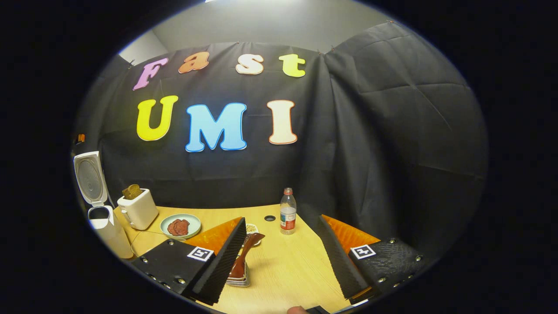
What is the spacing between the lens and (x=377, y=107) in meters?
0.54

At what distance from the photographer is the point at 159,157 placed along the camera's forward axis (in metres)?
0.60

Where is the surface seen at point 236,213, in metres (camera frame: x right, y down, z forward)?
(-0.223, 0.320, 0.651)

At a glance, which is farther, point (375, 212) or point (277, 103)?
point (277, 103)

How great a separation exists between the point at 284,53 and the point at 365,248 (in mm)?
1247

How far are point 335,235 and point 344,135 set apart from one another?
71.0 cm

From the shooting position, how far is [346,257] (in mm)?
61

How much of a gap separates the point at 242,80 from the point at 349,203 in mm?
1009

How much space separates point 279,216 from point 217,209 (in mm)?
350

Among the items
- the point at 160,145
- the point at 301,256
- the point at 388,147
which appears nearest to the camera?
the point at 301,256

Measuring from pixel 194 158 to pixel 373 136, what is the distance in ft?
3.16

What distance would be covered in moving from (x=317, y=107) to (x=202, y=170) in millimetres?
807

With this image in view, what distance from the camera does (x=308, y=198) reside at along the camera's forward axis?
2.685 feet

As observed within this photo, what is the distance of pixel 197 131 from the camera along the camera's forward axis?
0.67m

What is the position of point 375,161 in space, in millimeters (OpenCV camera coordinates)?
(469, 13, 571)

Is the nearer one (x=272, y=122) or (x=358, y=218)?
(x=358, y=218)

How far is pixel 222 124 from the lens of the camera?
0.71 m

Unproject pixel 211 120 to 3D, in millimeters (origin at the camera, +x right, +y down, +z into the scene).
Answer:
(-380, -243, 693)

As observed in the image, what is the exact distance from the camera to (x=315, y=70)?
84.8 centimetres

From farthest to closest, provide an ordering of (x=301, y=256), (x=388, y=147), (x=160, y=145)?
1. (x=160, y=145)
2. (x=388, y=147)
3. (x=301, y=256)

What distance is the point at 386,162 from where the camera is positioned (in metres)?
0.52

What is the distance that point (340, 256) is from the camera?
0.217ft
